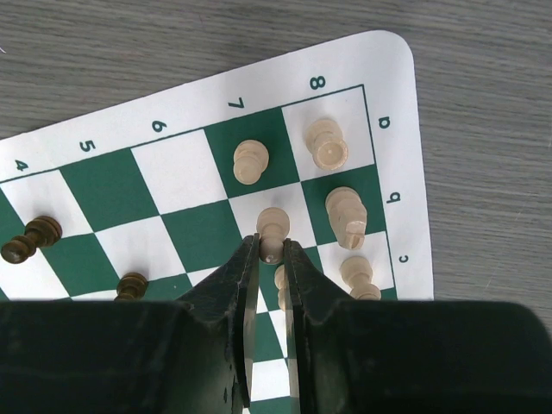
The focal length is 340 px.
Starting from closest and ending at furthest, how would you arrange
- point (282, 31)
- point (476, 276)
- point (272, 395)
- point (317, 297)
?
point (317, 297) < point (282, 31) < point (476, 276) < point (272, 395)

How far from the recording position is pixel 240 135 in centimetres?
15.6

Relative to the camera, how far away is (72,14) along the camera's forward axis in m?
0.138

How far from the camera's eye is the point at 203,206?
17.1cm

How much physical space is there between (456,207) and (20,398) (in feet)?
0.594

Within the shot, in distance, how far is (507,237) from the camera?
0.578 feet

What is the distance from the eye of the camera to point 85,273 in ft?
0.622

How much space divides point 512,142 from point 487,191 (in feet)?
0.083

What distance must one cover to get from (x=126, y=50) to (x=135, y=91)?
0.017 meters

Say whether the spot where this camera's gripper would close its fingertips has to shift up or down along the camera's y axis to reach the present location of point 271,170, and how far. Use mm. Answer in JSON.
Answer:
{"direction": "up", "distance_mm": 35}

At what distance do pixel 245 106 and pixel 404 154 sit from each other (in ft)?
0.253

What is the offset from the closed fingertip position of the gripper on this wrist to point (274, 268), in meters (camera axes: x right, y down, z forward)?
(0.001, 0.016, 0.036)

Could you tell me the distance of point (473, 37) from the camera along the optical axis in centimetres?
13.8

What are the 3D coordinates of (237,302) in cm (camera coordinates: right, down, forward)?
(-0.9, 2.3, 8.0)

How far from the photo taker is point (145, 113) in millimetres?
153

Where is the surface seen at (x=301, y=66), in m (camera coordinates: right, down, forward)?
(0.010, -0.060, 0.144)

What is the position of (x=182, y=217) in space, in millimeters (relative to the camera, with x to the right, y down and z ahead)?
(-49, 6, 174)

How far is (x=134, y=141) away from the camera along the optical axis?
6.23 inches

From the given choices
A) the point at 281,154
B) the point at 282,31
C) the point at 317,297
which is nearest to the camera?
the point at 317,297

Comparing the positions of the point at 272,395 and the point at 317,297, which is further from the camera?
the point at 272,395

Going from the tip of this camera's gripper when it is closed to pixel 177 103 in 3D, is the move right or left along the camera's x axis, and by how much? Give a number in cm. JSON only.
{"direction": "left", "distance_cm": 4.2}

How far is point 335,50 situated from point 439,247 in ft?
0.372

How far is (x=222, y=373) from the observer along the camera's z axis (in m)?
0.060

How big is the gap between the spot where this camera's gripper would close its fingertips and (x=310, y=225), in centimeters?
3.3

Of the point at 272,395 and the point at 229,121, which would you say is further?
the point at 272,395

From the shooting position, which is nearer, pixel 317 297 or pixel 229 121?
pixel 317 297
